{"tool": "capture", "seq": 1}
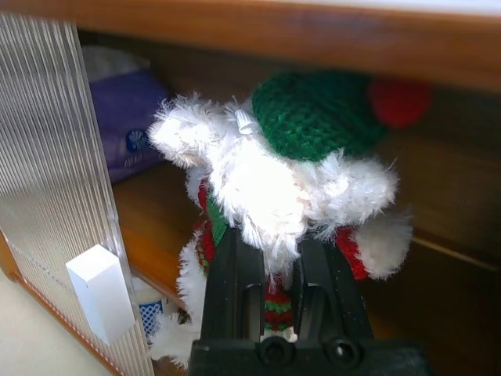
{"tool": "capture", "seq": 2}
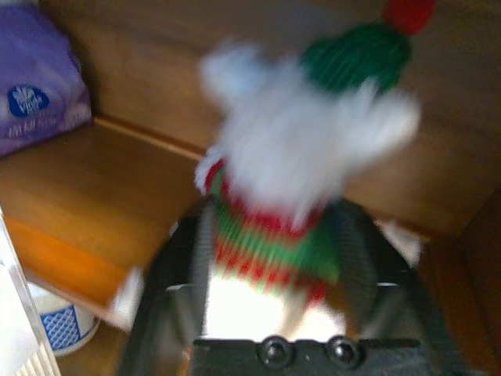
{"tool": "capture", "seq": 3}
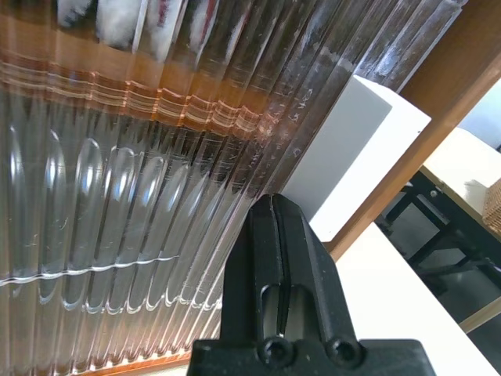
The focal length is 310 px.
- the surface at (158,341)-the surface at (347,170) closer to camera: The surface at (347,170)
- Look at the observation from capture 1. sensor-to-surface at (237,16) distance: 0.072 metres
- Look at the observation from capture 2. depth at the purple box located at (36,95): 0.244 metres
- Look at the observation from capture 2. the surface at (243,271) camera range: 0.111 metres
